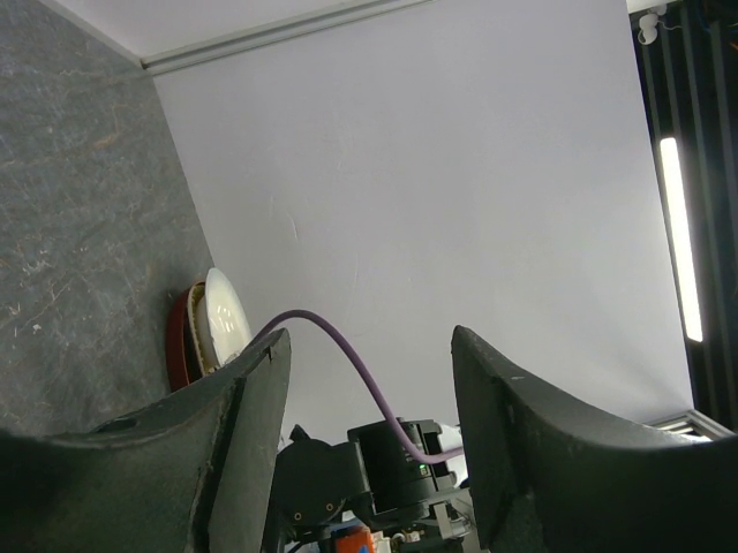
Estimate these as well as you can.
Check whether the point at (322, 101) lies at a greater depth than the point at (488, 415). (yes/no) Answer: yes
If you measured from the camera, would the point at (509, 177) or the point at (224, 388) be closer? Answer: The nearer to the camera, of the point at (509, 177) and the point at (224, 388), is the point at (224, 388).
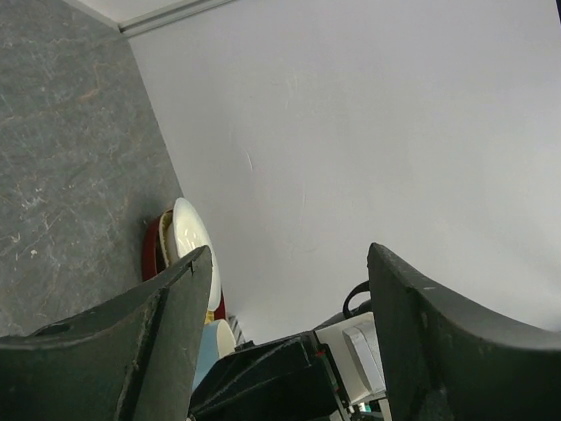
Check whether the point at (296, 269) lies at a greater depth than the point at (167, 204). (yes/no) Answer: yes
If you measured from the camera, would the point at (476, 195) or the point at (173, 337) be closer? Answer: The nearer to the camera, of the point at (476, 195) and the point at (173, 337), is the point at (173, 337).
